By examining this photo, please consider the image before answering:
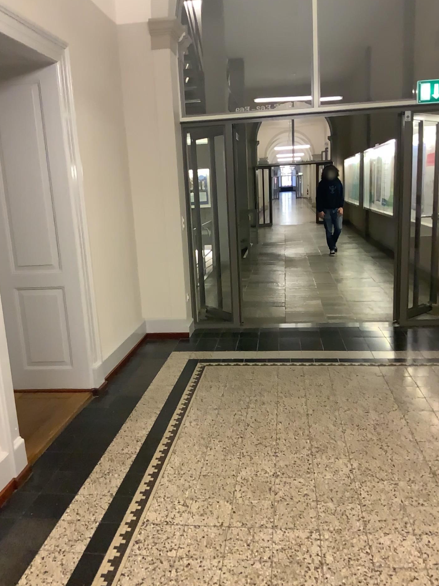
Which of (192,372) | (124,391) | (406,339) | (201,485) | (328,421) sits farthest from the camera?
(406,339)

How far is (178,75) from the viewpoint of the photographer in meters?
4.71

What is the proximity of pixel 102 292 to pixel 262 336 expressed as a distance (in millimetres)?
1650

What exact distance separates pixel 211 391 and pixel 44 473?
138cm

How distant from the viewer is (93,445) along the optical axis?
302 centimetres

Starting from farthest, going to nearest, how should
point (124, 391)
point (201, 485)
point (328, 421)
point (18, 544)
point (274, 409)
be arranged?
point (124, 391) > point (274, 409) > point (328, 421) > point (201, 485) > point (18, 544)

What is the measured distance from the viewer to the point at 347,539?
215 centimetres

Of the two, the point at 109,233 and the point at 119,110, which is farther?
the point at 119,110

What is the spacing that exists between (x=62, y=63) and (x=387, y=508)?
3275 mm

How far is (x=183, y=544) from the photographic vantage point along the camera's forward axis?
7.13 feet

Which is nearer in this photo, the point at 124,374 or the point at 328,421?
the point at 328,421

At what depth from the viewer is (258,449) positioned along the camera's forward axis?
9.50 ft

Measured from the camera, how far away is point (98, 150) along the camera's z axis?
4.03m

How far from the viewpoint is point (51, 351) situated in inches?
149

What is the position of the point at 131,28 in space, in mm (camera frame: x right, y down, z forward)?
(-809, -2419, 4539)

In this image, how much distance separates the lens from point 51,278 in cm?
363

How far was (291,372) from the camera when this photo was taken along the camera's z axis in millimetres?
4056

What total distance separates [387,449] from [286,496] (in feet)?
2.41

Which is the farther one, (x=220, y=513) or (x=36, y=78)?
(x=36, y=78)

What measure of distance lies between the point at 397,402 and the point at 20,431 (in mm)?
2463

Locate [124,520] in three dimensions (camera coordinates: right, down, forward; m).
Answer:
(-0.44, 1.05, 2.33)

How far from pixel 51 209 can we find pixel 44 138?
1.58 ft

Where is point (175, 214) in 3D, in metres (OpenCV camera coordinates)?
(-0.43, -0.77, 4.92)
